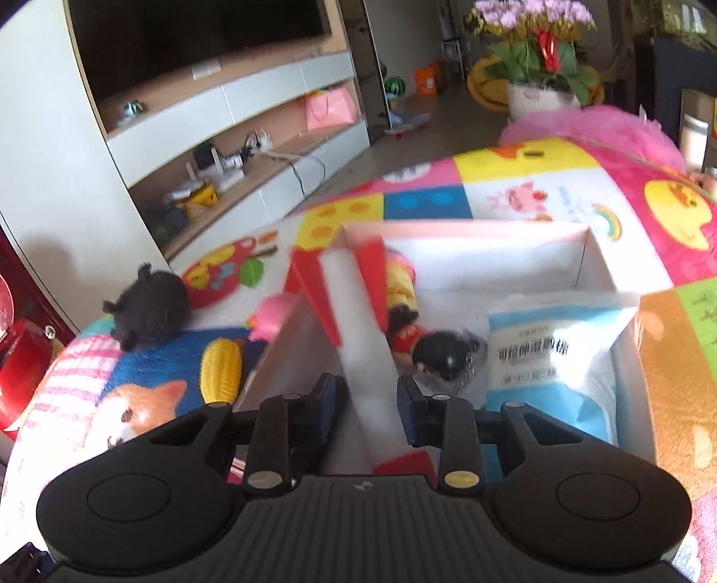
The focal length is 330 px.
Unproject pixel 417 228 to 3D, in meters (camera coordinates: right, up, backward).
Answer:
(0.040, 0.055, -0.243)

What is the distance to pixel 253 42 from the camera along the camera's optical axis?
1.278 m

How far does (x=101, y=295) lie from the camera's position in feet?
2.908

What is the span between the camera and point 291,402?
92mm

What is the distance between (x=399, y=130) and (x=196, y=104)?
1.666 metres

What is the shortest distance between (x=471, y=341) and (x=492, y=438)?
0.116 meters

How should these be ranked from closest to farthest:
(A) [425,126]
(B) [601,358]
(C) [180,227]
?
(B) [601,358] → (C) [180,227] → (A) [425,126]

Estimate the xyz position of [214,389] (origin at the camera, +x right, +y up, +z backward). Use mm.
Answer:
(-114, -67, -231)

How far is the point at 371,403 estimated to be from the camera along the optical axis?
16.7 cm

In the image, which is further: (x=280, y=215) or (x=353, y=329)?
(x=280, y=215)

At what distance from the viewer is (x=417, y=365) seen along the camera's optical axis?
0.197m

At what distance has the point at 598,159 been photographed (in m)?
0.350

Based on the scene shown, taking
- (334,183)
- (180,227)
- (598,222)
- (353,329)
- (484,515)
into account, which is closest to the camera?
(484,515)

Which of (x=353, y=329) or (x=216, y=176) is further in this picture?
(x=216, y=176)

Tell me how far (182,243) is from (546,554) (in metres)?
1.387

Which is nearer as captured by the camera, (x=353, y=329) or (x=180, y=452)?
(x=180, y=452)

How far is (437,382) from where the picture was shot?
19.2 cm

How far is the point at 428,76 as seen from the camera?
335.7 centimetres

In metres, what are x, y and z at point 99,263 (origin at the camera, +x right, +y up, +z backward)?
(-0.894, 0.129, -0.862)

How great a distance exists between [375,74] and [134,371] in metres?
2.637

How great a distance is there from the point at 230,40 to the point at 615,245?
1762 mm

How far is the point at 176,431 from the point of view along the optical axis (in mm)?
71

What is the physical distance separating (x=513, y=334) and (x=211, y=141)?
1793 mm
